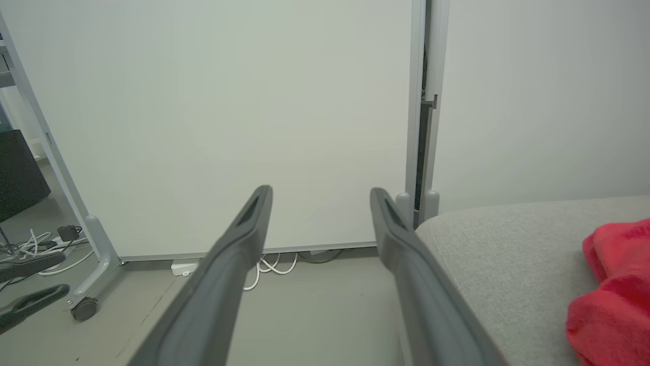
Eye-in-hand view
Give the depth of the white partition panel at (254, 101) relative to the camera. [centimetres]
61.4 centimetres

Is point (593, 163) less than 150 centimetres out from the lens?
Yes

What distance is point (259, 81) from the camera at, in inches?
23.4 inches

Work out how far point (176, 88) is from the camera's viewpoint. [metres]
0.604 metres

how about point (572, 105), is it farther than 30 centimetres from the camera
Yes

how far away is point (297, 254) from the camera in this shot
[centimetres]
86.4 centimetres

